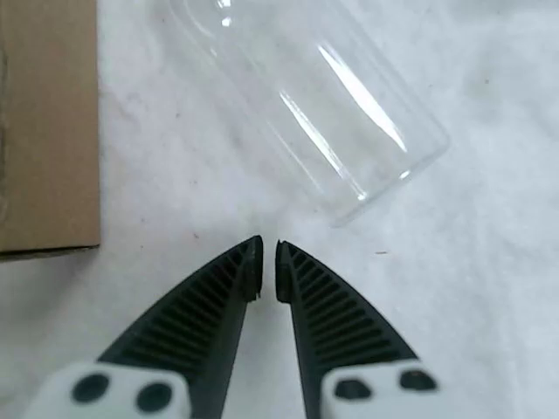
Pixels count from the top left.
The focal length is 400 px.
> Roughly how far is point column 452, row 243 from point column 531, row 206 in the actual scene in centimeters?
3.3 cm.
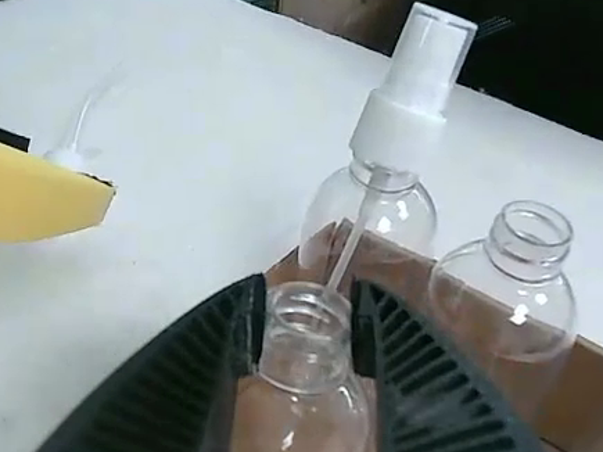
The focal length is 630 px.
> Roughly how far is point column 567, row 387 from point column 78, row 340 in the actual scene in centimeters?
20.3 cm.
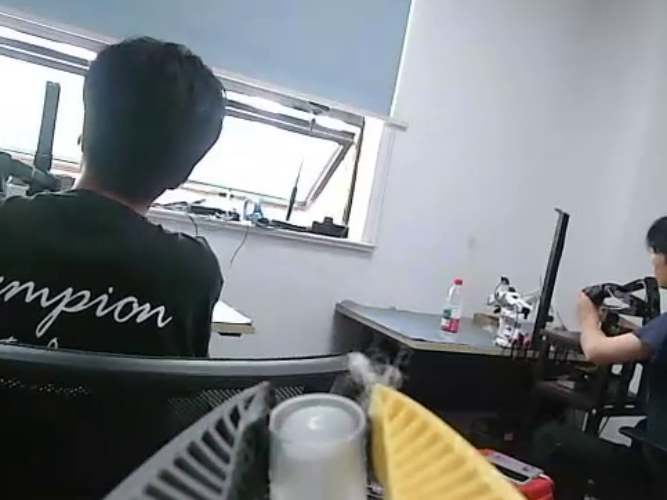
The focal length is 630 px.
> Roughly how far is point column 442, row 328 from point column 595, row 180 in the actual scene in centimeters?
129.4 cm.
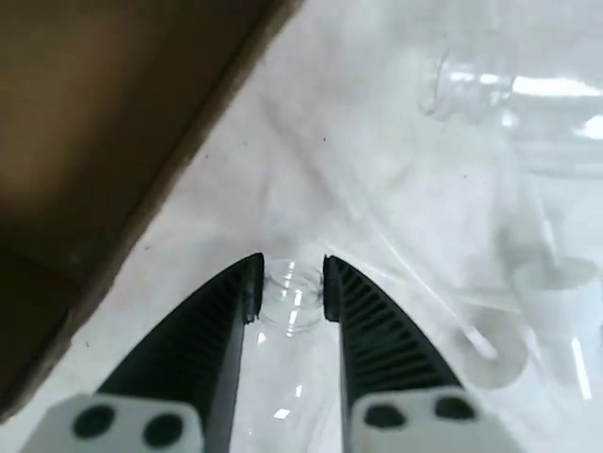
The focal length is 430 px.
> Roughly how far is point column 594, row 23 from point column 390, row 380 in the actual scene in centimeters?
12.1 cm.
